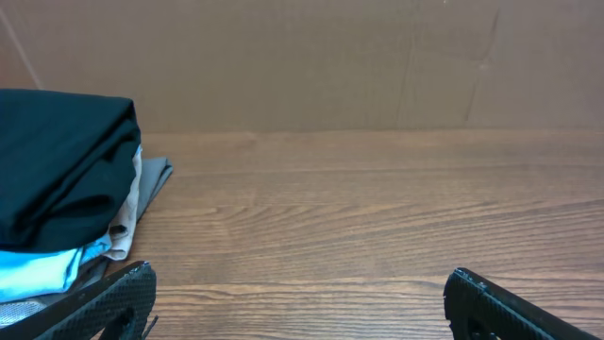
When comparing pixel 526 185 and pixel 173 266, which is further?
pixel 526 185

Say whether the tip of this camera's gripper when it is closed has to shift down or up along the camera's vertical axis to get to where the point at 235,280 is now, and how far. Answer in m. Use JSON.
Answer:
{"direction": "down", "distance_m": 0.074}

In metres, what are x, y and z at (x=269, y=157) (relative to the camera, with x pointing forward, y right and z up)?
(0.524, -0.058, 0.023)

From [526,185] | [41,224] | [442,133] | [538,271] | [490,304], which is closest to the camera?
[490,304]

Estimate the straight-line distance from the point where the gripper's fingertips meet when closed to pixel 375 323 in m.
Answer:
0.203

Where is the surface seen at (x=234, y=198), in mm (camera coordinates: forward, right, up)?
(419, -94, -38)

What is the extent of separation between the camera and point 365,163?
0.504 m

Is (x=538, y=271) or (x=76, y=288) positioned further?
(x=538, y=271)

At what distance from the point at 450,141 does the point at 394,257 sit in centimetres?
34.7

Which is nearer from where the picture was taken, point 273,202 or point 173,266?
point 173,266

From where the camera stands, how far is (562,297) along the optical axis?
0.285 m

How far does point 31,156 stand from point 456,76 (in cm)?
64.1

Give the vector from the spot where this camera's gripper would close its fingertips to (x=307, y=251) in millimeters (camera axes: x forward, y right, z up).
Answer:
(240, 5, -54)

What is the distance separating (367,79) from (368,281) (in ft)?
1.295

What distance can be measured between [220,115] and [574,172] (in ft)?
2.013

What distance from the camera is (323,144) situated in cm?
56.9

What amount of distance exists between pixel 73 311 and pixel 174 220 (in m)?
0.337

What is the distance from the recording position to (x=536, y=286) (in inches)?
11.61

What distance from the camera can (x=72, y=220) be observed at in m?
0.270

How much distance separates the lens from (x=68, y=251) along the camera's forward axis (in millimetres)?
266

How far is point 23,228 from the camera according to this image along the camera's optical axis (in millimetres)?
250

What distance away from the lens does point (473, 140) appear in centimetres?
58.6

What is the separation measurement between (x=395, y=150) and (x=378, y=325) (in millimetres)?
346

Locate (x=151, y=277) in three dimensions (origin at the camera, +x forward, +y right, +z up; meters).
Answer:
(0.095, -0.047, -0.033)

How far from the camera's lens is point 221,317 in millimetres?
267

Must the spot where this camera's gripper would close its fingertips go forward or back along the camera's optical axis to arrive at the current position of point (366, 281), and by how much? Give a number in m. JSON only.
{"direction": "forward", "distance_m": 0.205}

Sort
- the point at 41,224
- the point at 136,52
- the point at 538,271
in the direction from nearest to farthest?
the point at 41,224
the point at 538,271
the point at 136,52
